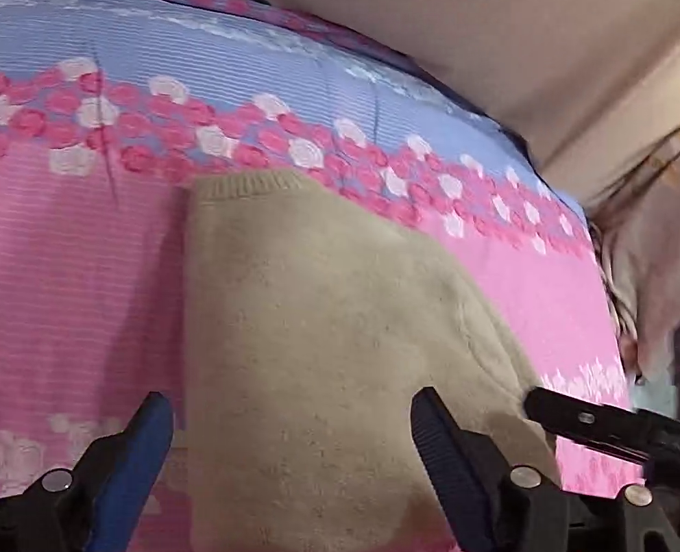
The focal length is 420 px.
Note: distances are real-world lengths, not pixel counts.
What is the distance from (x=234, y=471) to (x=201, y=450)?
0.021 m

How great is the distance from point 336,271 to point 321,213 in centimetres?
4.6

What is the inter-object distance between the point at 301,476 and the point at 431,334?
12.4 centimetres

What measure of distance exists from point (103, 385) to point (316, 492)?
0.135m

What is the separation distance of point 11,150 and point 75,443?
21.7 cm

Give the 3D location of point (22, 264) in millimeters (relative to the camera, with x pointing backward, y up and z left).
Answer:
(-209, 8, 196)

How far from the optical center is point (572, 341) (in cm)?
51.4

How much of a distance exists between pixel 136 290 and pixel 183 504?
0.136m

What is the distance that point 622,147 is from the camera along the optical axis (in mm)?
596

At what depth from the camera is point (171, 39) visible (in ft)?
1.211

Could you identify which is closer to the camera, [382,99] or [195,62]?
[195,62]

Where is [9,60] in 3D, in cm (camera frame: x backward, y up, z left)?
(-25.8, 20.2, 29.1)

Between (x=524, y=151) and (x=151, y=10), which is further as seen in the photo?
(x=524, y=151)

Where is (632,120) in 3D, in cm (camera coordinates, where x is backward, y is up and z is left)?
(-53.5, 25.1, -48.6)

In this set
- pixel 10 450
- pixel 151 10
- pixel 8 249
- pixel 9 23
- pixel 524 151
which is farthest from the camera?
pixel 524 151

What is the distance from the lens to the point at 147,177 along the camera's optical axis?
0.288 meters

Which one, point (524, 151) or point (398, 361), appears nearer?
point (398, 361)

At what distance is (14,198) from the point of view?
0.222m

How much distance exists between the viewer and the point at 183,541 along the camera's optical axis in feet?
0.636

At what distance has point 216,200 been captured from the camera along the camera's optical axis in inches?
10.80

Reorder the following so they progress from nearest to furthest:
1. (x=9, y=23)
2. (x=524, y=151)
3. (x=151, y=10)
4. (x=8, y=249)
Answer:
(x=8, y=249), (x=9, y=23), (x=151, y=10), (x=524, y=151)

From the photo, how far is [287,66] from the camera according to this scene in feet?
1.423

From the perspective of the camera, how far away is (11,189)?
0.730 ft
